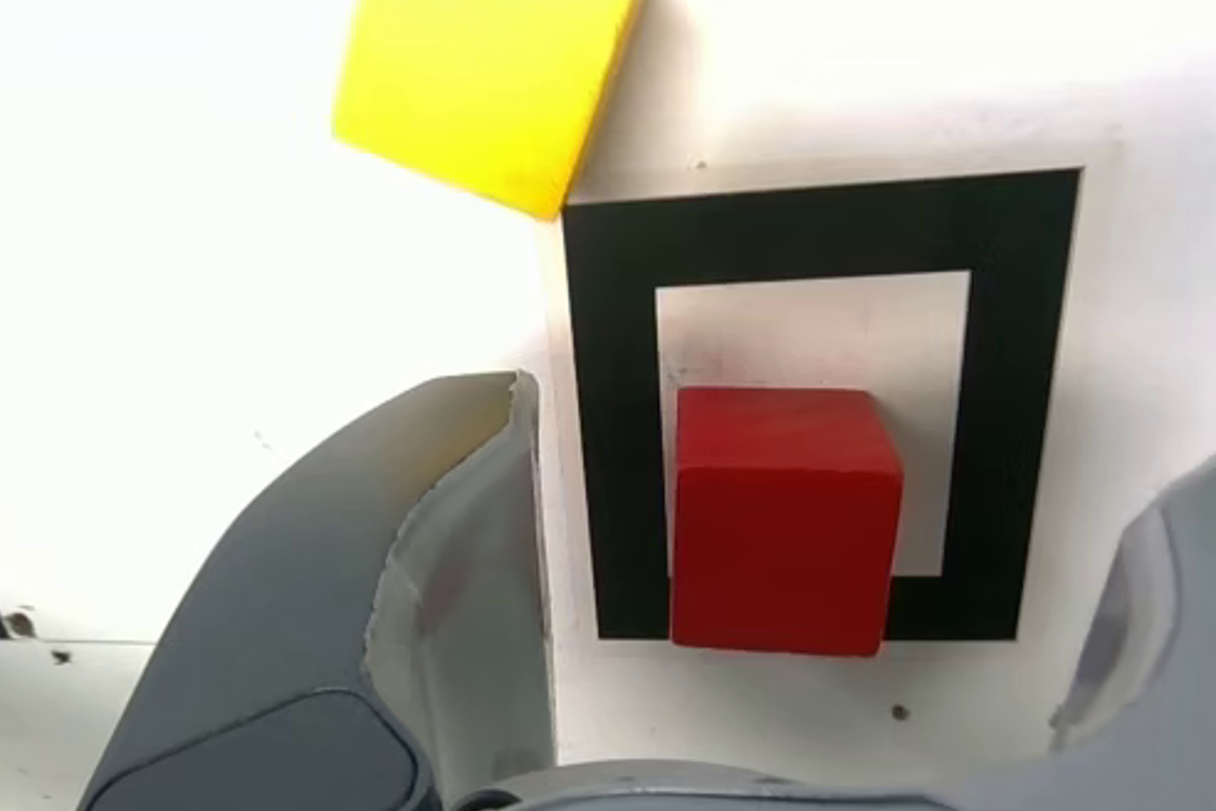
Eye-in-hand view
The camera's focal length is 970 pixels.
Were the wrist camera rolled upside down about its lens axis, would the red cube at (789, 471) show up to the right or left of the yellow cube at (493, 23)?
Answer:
left
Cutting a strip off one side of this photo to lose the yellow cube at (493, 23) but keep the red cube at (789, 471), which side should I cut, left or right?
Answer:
left
